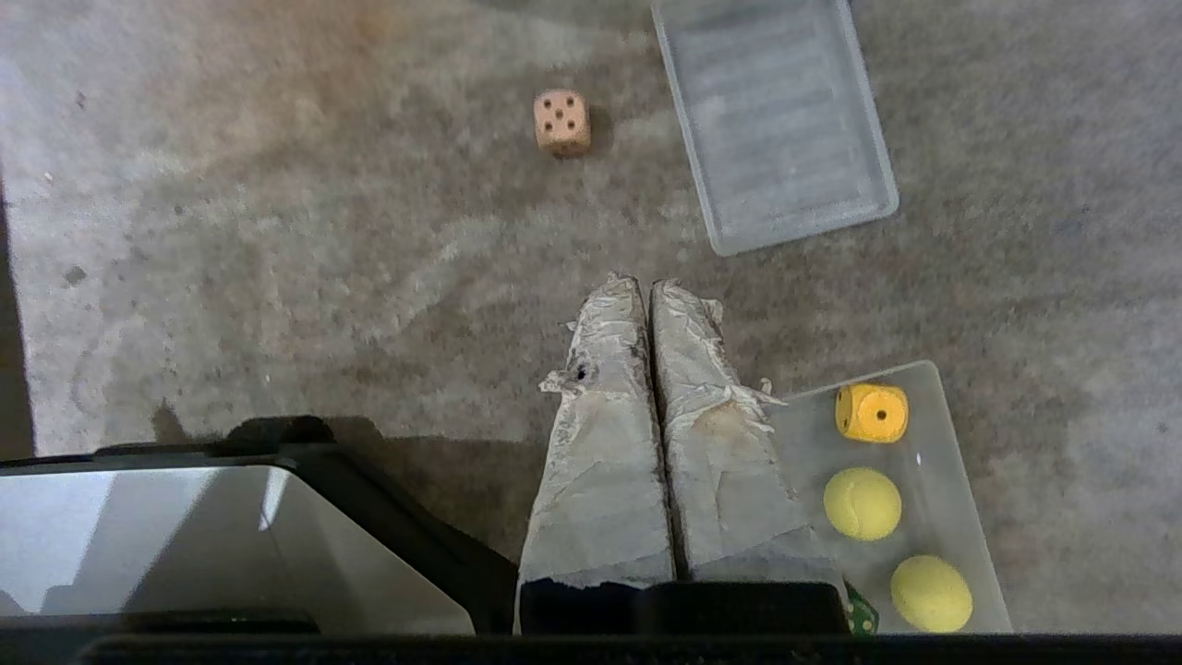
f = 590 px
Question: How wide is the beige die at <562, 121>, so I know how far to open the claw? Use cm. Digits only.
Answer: 5.3

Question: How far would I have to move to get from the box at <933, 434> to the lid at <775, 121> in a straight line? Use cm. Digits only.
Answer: 33.3

